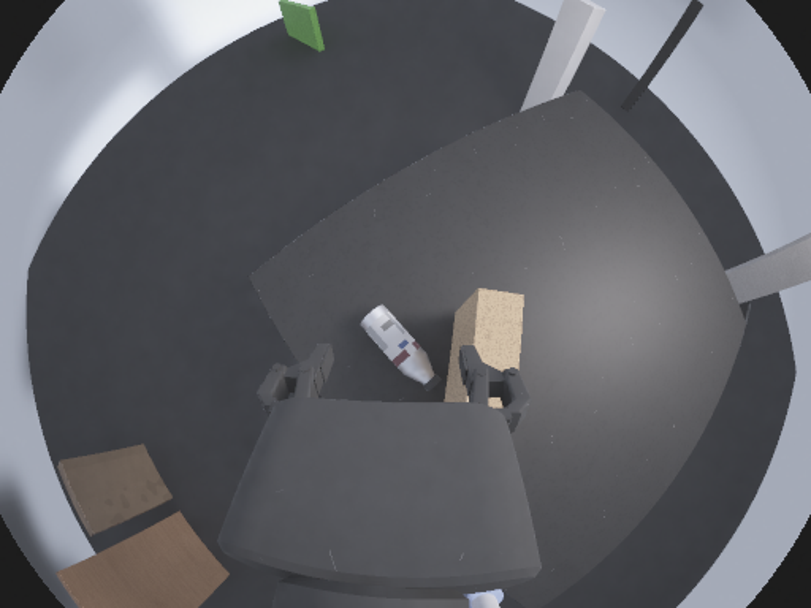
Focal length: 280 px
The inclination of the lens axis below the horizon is 78 deg.
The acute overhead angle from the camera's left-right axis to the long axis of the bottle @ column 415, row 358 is 48 deg.
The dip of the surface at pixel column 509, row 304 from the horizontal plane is 0 deg.
